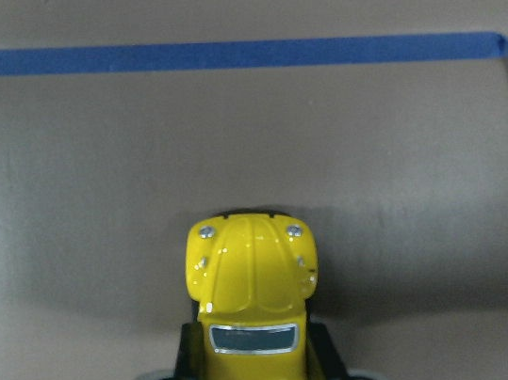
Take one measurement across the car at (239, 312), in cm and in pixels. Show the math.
True span: about 3.6 cm
Opposite edges: (198, 312), (306, 312)
Span in the image = 306 - 198 = 108 px
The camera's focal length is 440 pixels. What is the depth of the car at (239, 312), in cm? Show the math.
Depth = focal length * true span / span in the image = 440 * 3.6 / 108 = 14.7 cm
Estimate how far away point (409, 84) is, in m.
0.171
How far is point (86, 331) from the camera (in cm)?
18.3
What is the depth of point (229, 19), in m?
0.170
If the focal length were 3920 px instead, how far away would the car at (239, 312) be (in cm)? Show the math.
Depth = focal length * true span / span in the image = 3920 * 3.6 / 108 = 130.7 cm
